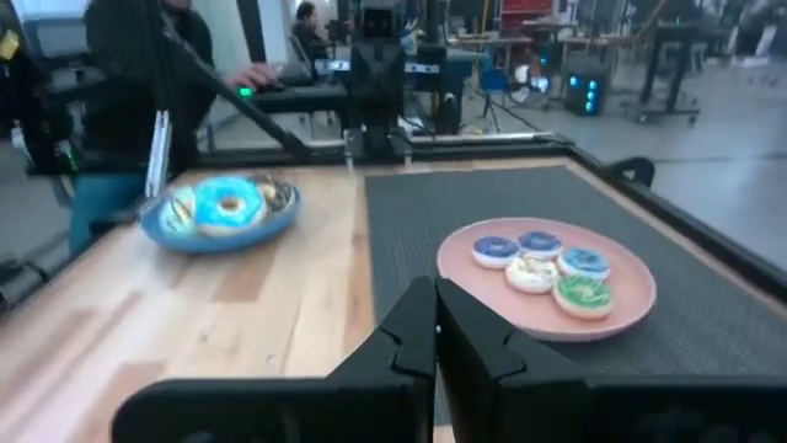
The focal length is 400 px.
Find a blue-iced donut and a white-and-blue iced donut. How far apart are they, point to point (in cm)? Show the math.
Blue-iced donut: at (230, 208), depth ≈ 46.0 cm
White-and-blue iced donut: at (496, 250), depth ≈ 42.2 cm
Offset across the image ≈ 30.0 cm
Depth offset = 46.0 − 42.2 = 3.8 cm
Straight-line distance = √(offset across the image² + depth offset²) = √(30.0² + 3.8²) = 30.2 cm
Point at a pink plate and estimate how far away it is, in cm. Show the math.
Location: (531, 311)
Edges: (458, 231), (637, 321)
Apparent size = √((637 − 458)² + (321 − 231)²) = 200 px
Real size ≈ 19.2 cm
Distance from the camera = focal length × real size ÷ apparent size = 400 × 19.2 ÷ 200 = 38.4 cm
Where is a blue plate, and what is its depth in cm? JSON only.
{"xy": [192, 245], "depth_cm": 44.2}
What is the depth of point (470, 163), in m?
0.746
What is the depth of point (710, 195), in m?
2.573
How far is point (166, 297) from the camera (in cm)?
39.9
